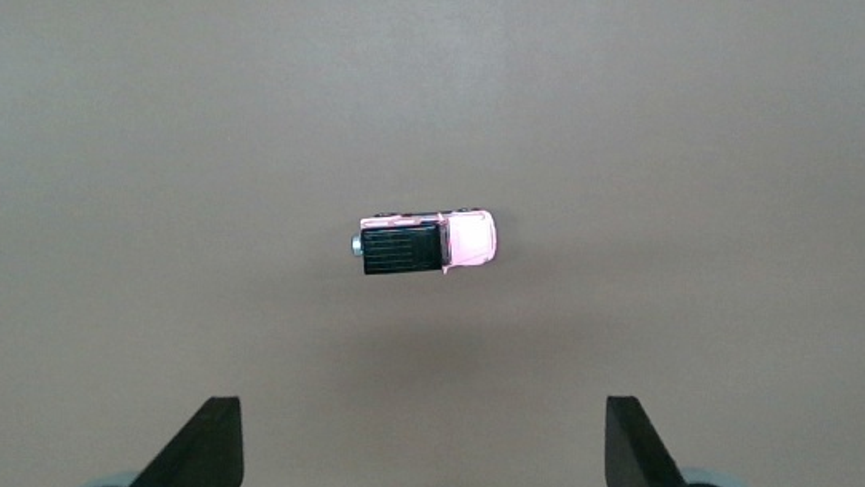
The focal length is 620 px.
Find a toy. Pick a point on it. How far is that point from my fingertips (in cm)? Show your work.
Where the fingertips would meet: at (425, 407), depth ≈ 16.4 cm
Toy: at (422, 241), depth ≈ 56.2 cm
Forward = object depth - fingertip depth = 56.2 - 16.4 = 39.8 cm
Right of the fingertips ≈ -2.8 cm
Down from the fingertips ≈ 0.0 cm
Distance = √(forward² + right² + down²) = √(39.8² + (-2.8)² + 0.0²) = 39.9 cm
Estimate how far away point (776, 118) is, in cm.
59.7
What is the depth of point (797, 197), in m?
0.604
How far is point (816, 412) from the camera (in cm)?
62.1
